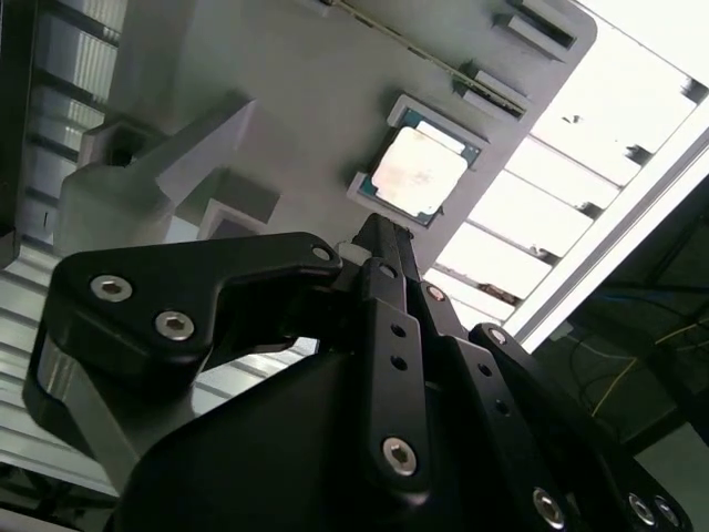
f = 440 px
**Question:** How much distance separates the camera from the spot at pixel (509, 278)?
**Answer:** roughly 30.3 centimeters

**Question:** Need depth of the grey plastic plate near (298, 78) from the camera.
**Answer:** roughly 23.5 centimeters

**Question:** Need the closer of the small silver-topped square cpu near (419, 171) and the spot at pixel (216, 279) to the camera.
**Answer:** the spot at pixel (216, 279)

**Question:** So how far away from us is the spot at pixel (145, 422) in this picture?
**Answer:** roughly 6.6 centimeters

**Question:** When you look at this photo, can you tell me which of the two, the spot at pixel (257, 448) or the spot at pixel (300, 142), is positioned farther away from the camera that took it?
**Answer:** the spot at pixel (300, 142)

